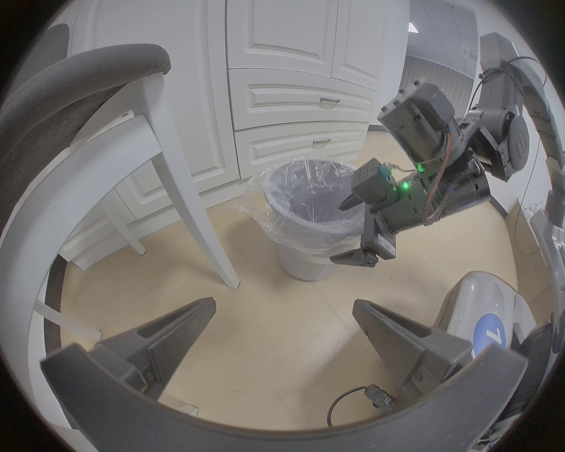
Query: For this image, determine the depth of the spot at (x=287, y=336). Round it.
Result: 30 cm
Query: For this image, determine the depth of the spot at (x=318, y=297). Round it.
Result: 36 cm
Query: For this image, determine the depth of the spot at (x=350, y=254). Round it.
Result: 19 cm
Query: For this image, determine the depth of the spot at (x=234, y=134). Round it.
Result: 42 cm
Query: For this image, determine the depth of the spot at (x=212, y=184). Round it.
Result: 49 cm
